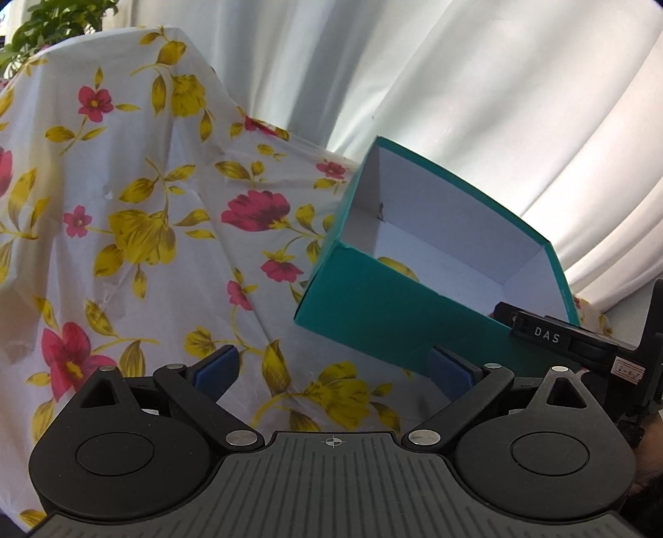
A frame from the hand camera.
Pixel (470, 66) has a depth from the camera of 314 millimetres.
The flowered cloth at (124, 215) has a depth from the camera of 237 millimetres.
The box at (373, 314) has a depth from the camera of 233 millimetres.
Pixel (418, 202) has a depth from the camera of 381 millimetres.
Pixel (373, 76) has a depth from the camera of 366 millimetres.
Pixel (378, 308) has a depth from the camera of 227 millimetres.
